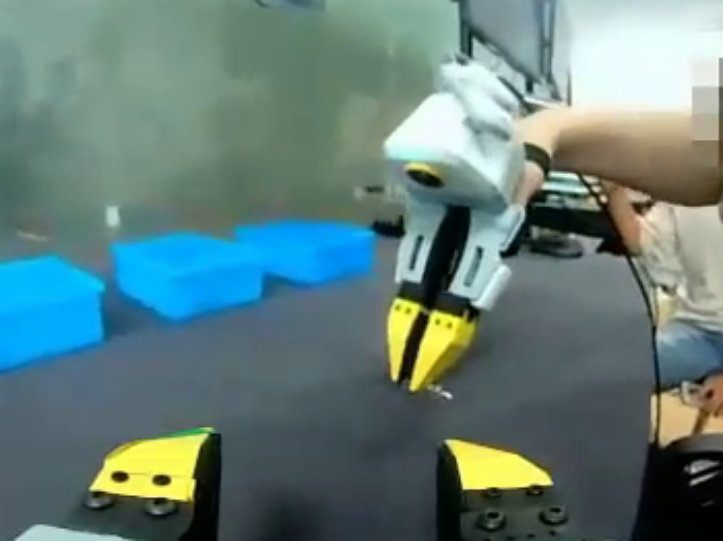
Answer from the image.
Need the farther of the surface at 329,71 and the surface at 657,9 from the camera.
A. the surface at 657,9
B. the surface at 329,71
A.
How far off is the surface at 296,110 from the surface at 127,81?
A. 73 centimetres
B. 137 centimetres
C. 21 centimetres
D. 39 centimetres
D.
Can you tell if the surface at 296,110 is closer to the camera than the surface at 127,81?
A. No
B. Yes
A.
